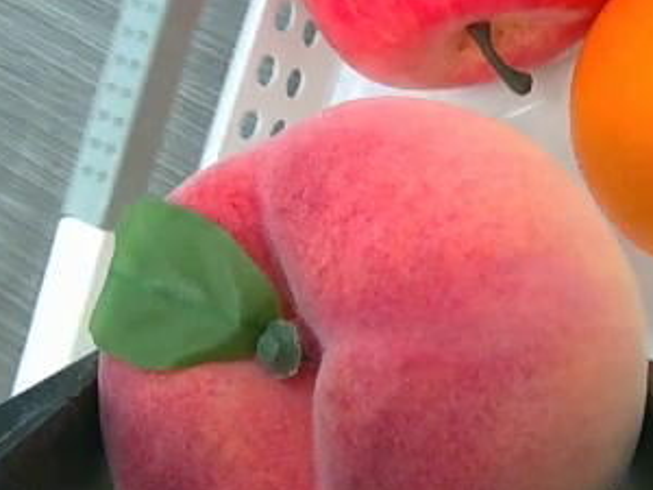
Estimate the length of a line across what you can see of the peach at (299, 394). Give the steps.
True size ≈ 7.3 cm
Opposite edges: (112, 467), (629, 266)
Size in pixels = sqrt((629 - 112)^2 + (467 - 266)^2) = 555 px
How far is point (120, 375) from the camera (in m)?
0.115
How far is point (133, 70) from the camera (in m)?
0.183
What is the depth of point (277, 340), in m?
0.106
